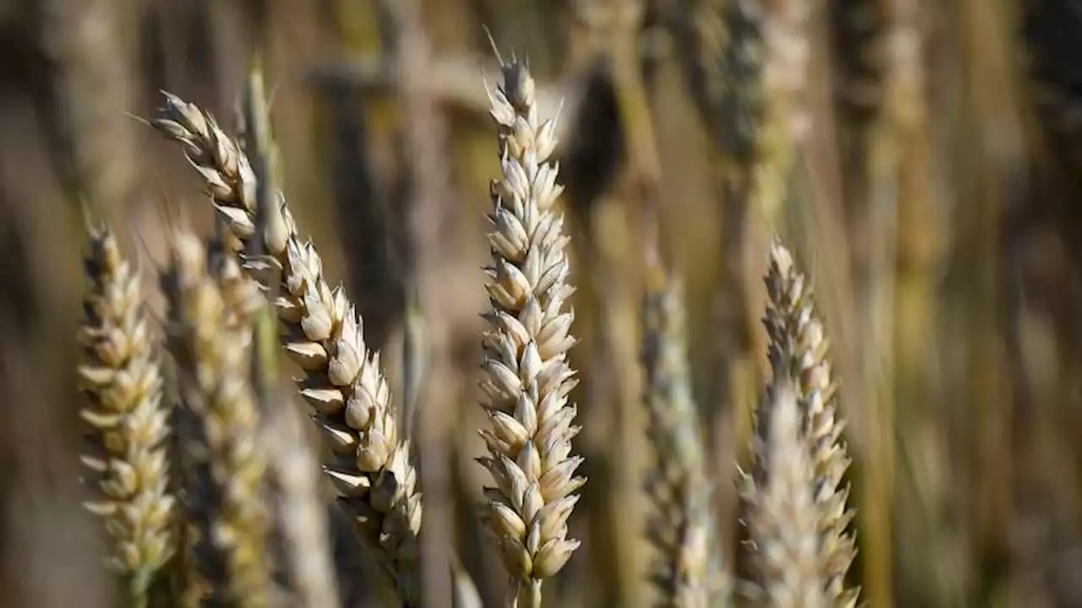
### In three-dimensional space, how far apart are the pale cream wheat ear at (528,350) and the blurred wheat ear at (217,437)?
4.0 inches

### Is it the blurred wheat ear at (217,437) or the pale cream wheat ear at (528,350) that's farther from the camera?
the blurred wheat ear

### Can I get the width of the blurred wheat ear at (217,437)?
0.6 inches

